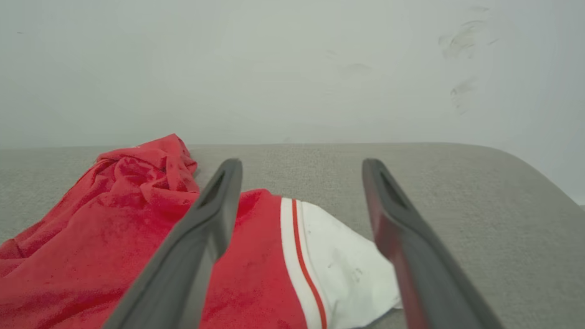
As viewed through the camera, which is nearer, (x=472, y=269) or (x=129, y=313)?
(x=129, y=313)

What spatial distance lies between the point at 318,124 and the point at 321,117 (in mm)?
17

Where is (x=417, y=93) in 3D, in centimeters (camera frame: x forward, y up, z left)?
(59.0, 14.1, -24.8)

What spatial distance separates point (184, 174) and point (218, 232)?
234 mm

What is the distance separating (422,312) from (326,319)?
0.155 meters

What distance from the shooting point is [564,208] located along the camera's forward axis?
1.027 feet

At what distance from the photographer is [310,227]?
0.241m

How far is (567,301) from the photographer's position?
0.220 metres

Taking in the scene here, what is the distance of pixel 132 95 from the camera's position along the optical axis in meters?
0.625

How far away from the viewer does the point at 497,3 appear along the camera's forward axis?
498mm

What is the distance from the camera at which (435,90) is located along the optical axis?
584 millimetres

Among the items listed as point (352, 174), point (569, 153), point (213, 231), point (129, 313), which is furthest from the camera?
point (569, 153)

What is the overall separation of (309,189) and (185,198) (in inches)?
5.16

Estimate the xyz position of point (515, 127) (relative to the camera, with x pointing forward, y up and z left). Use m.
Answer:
(0.617, 0.078, -0.469)

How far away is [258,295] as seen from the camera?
204mm

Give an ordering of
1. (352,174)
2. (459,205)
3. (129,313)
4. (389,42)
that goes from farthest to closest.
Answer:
(389,42) → (352,174) → (459,205) → (129,313)

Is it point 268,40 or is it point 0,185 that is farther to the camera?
point 268,40

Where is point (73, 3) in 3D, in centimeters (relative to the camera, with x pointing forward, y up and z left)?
(53.8, 29.6, 40.4)

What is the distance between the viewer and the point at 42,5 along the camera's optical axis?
0.543 m

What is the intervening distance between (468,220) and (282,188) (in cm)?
19.2

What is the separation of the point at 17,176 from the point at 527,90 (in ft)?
2.830

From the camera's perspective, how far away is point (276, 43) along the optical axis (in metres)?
0.556

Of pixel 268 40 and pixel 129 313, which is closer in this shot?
pixel 129 313
